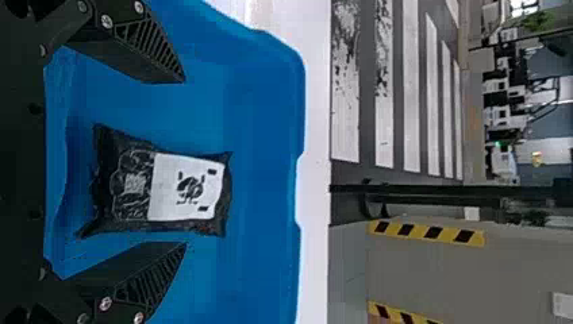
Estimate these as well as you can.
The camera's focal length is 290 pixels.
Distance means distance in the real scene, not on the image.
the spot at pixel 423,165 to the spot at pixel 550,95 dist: 6.7 meters.
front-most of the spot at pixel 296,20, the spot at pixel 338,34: The spot at pixel 296,20.
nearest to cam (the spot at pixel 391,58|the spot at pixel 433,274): The spot at pixel 433,274.
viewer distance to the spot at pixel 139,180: 0.2 meters.
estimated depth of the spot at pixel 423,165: 3.7 meters.
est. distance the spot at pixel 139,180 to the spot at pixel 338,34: 2.1 meters.
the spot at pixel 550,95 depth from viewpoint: 7.6 meters.
